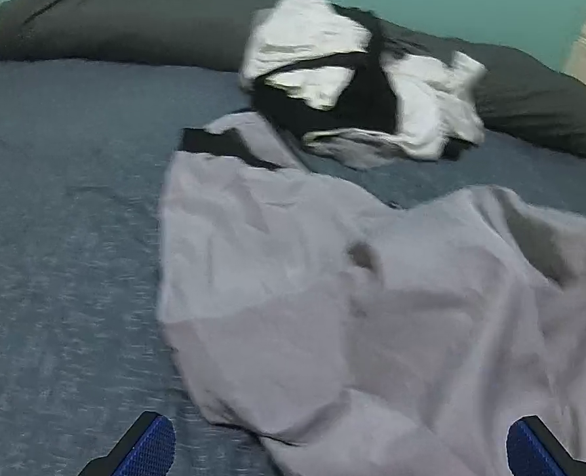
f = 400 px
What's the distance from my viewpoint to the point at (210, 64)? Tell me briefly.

34.1 in, roughly.

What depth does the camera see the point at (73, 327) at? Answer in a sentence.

The camera is 11.7 in from the point at (73, 327).

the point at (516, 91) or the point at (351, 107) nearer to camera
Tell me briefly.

the point at (351, 107)

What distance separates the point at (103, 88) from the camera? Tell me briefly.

Roughly 27.9 in from the viewpoint.

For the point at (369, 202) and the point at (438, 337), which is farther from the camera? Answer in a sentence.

I think the point at (369, 202).

